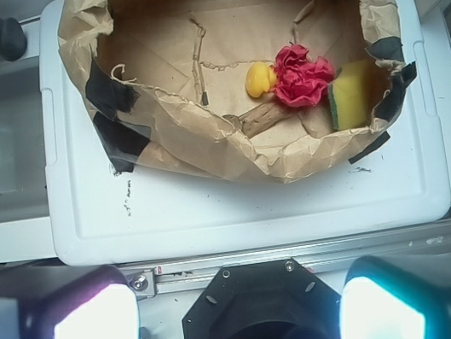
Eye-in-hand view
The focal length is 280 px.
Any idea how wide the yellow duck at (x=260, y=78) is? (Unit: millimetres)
28 mm
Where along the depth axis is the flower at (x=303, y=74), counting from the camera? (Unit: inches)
10.1 in
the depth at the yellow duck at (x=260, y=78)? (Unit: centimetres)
27.1 cm
